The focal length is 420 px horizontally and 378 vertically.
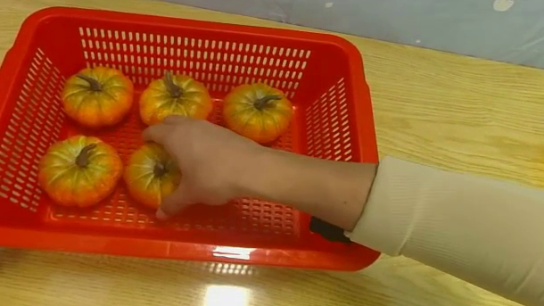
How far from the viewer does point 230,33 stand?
435 millimetres

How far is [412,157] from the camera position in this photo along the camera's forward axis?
52.2 centimetres

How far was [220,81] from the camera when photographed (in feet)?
1.601

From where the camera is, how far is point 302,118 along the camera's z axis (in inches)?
19.54

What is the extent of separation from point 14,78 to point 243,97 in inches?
8.98

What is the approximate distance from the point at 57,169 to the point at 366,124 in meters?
0.296

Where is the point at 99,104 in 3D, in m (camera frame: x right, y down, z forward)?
(-0.178, -0.056, 0.411)

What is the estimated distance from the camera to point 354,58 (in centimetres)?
43.7

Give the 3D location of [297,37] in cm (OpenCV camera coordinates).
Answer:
(2.7, -13.6, 44.2)

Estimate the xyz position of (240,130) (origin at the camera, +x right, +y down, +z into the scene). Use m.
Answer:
(-0.034, -0.027, 0.445)

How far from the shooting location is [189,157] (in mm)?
326

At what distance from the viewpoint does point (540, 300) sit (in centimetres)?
25.2

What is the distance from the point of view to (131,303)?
38.6 cm

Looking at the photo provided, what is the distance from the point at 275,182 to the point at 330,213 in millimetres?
44

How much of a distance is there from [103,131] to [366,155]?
0.916ft

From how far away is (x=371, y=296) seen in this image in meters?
0.443

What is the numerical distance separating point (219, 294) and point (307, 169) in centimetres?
19.5
